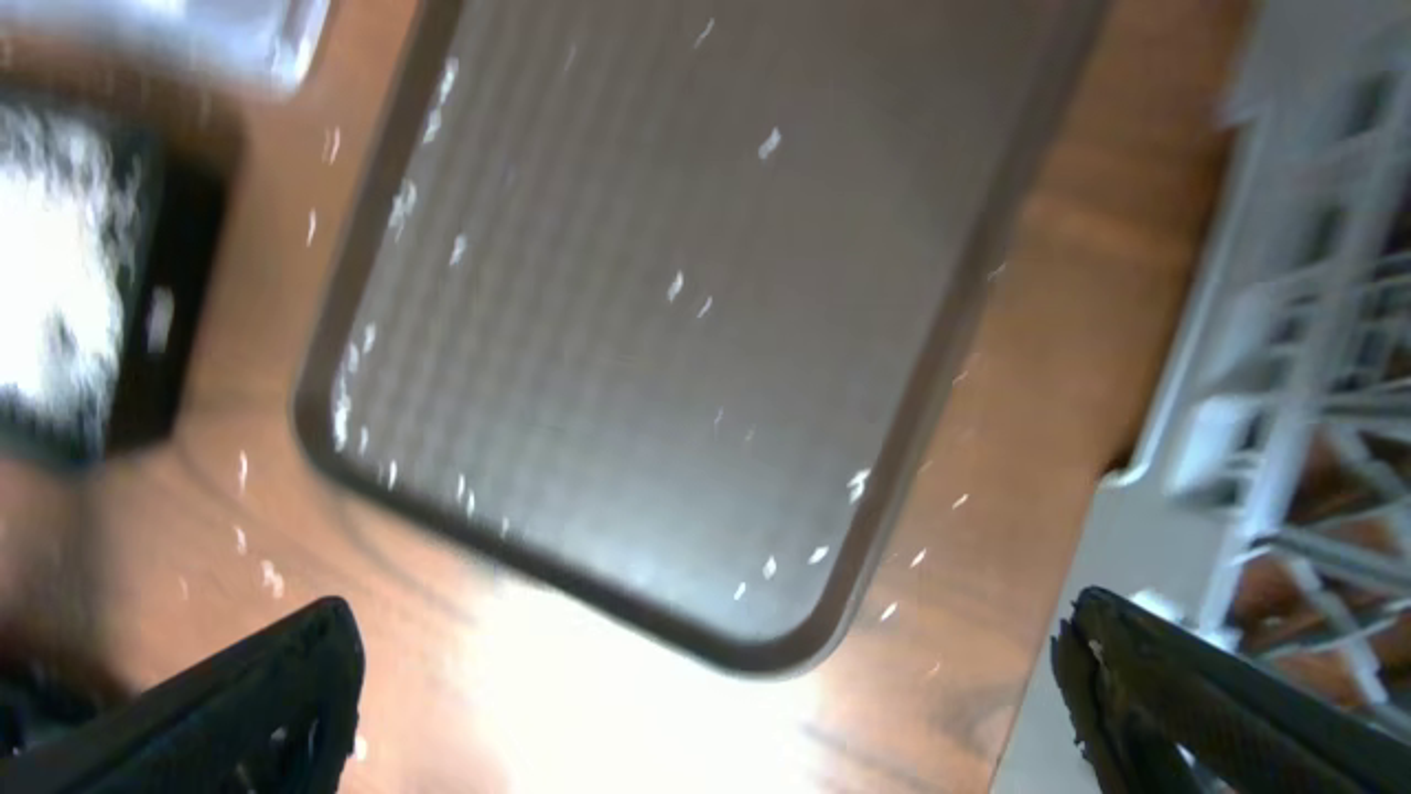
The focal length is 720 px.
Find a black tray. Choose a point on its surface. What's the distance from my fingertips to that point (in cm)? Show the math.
Where the fingertips would meet: pixel (697, 656), depth ~ 9.5 cm
Black tray: pixel (658, 426), depth ~ 34.1 cm
Forward = object depth - fingertip depth = 34.1 - 9.5 = 24.6 cm
Right of the fingertips ~ -1.9 cm
Down from the fingertips ~ -1.9 cm
Distance = sqrt(forward**2 + right**2 + down**2) = sqrt(24.6**2 + (-1.9)**2 + (-1.9)**2) = 24.7 cm
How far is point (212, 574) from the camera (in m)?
0.394
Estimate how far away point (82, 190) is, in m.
0.372
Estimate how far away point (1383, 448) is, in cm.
27.0
